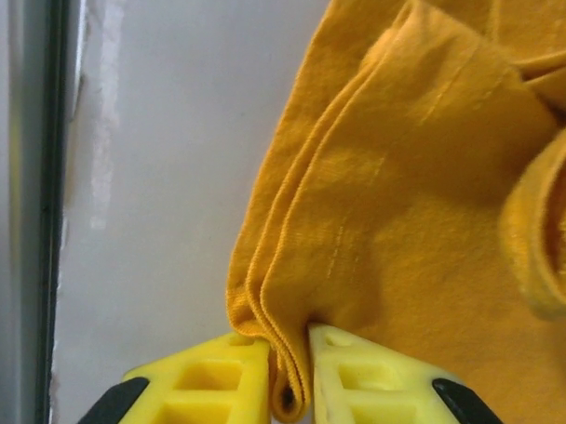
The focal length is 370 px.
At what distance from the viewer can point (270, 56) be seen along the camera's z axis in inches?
2.93

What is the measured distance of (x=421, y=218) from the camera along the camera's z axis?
0.08 metres

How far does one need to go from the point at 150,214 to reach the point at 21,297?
4.0cm

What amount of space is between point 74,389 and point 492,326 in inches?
4.51

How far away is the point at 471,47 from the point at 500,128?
0.02 m

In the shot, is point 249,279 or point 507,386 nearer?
point 249,279

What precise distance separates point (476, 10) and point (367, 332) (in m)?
0.07

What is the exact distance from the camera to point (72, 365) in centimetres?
9.8

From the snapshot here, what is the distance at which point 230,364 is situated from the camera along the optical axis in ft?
0.23

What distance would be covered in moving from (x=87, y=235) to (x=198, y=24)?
0.175 ft

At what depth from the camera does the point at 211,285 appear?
93 millimetres

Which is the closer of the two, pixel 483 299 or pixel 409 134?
pixel 409 134

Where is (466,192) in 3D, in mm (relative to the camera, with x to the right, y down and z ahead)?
(41, -4, 81)

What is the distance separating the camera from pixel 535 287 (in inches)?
2.52

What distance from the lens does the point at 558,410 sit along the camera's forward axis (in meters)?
0.10

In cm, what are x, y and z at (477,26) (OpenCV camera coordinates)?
(3.7, -3.6, 6.9)

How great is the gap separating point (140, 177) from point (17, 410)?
78 millimetres

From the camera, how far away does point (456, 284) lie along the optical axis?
9.1cm

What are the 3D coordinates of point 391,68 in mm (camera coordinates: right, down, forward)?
(20, -26, 66)

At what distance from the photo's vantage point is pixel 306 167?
75 mm

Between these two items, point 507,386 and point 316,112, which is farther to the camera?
point 507,386
